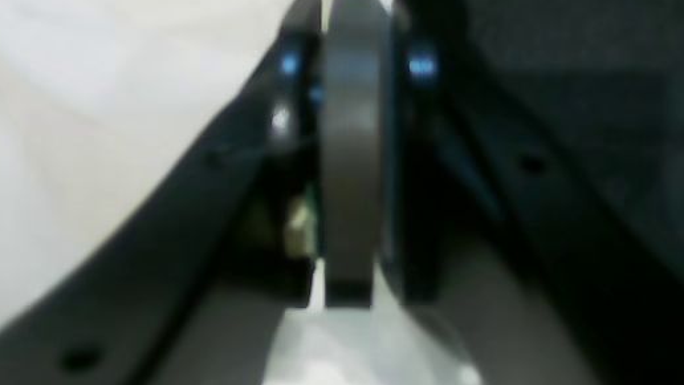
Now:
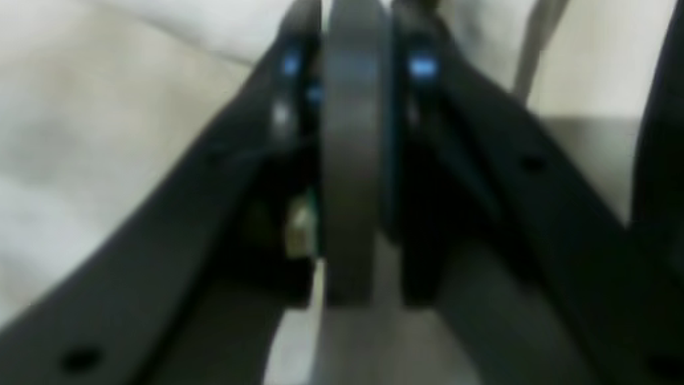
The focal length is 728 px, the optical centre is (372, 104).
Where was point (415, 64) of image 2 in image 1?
on the gripper
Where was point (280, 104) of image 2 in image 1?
on the gripper
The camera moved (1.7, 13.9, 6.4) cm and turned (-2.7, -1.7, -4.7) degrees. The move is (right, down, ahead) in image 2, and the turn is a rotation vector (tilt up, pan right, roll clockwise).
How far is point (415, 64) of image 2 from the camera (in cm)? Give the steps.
Same point in image 1: it moves with the camera, so can't triangulate
Depth by eye ~ 9.6 cm
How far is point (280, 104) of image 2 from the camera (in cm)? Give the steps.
Same point in image 1: it moves with the camera, so can't triangulate
Depth by eye ~ 9.1 cm
